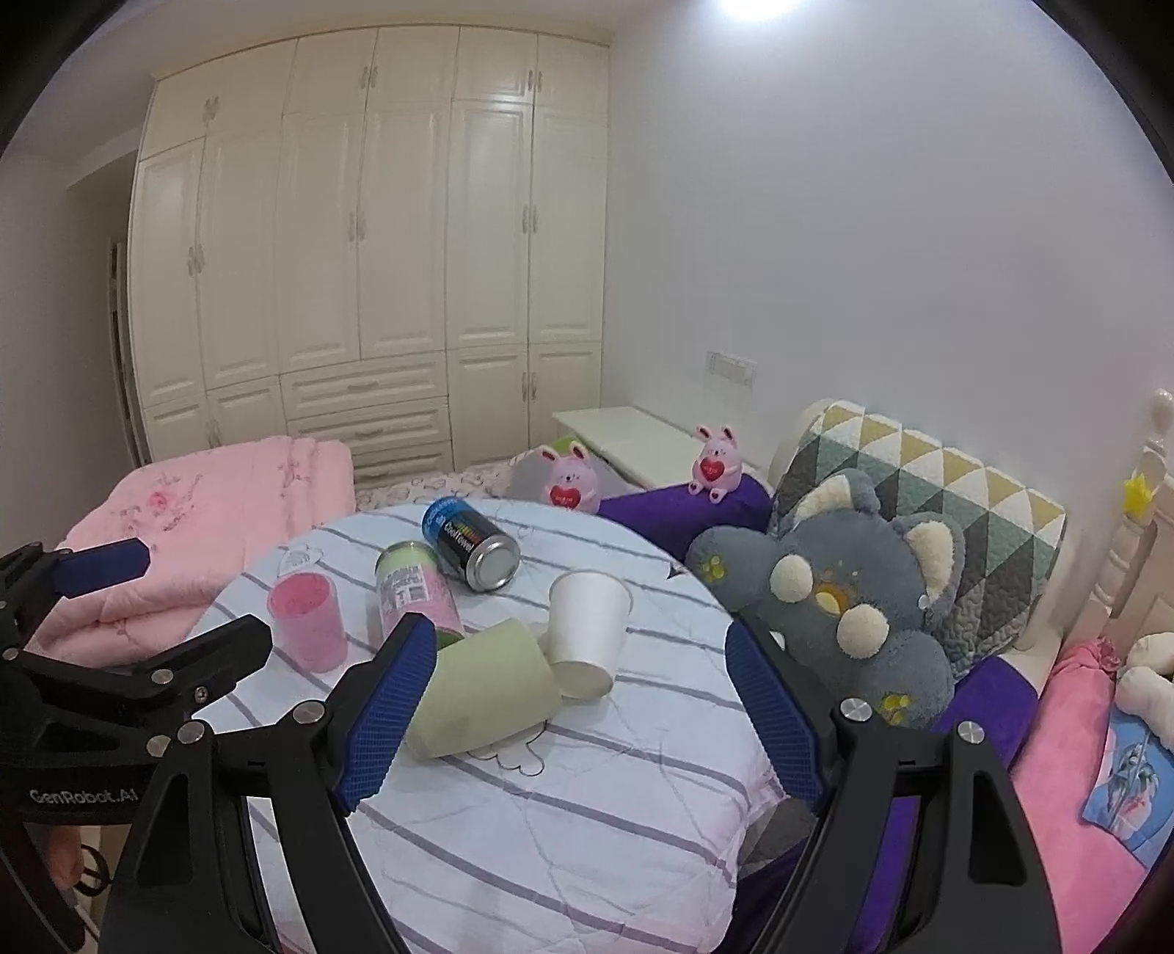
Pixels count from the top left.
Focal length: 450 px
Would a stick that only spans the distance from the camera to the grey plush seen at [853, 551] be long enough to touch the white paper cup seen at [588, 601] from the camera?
yes
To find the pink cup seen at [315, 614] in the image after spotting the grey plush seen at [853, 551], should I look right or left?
left
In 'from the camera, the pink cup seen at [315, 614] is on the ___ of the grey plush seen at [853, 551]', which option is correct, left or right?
left
